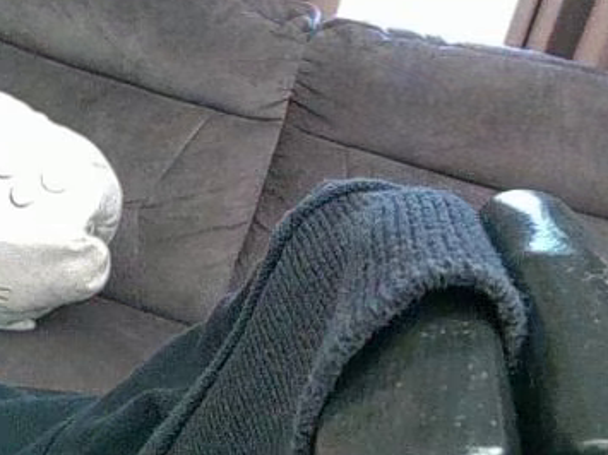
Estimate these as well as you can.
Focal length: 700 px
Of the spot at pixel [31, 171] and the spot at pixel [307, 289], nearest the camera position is the spot at pixel [307, 289].
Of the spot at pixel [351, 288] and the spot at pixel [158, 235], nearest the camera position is the spot at pixel [351, 288].
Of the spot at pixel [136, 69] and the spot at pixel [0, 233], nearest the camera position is the spot at pixel [0, 233].
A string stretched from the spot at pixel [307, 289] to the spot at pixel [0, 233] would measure 29.5 in.
